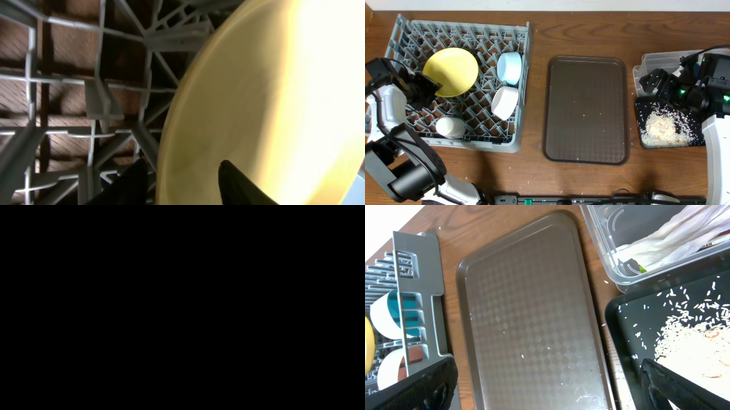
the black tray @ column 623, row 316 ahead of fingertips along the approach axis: 166 mm
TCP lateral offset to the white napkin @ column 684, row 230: 154 mm right
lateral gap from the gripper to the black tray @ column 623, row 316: 112 mm right
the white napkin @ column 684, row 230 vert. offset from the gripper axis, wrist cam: 63 mm up
